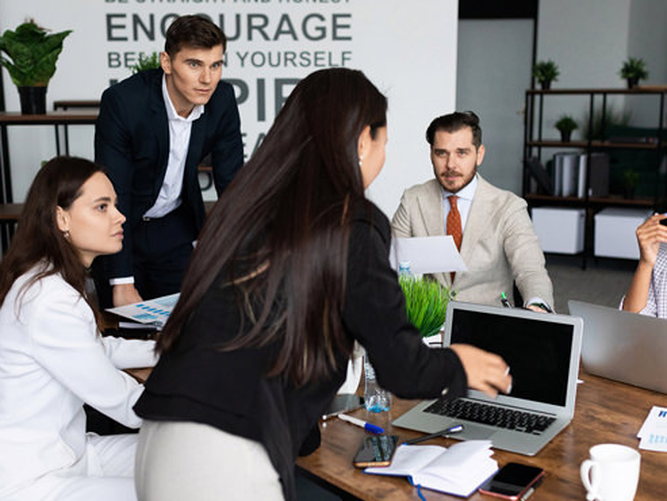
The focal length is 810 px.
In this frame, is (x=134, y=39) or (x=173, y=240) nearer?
(x=173, y=240)

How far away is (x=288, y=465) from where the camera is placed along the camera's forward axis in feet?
4.23

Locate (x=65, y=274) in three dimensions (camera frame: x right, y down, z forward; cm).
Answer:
(-63, 6, 190)

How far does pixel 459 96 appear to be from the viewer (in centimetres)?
852

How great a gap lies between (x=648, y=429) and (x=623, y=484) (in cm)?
39

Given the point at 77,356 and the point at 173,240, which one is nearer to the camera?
the point at 77,356

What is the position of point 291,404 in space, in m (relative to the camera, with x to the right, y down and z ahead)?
(-0.07, 0.25, 1.31)

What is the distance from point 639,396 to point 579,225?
4853 millimetres

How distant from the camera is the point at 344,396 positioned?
1897mm

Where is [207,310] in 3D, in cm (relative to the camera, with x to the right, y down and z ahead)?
(-20, 9, 126)

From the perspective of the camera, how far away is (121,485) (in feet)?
5.98

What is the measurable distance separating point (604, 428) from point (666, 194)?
18.1 ft

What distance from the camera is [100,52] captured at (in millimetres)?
4581

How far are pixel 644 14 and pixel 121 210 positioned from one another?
6.43m

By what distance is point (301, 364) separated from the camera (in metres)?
1.25

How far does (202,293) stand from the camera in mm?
1264

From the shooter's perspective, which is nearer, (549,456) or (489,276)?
(549,456)

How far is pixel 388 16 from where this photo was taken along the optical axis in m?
4.76

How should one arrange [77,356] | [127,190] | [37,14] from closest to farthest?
[77,356] < [127,190] < [37,14]

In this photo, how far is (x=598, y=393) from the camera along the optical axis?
1935 mm

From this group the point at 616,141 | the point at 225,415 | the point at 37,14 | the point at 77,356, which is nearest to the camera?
the point at 225,415

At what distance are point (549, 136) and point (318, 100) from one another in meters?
7.30

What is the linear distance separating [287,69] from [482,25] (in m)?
4.19
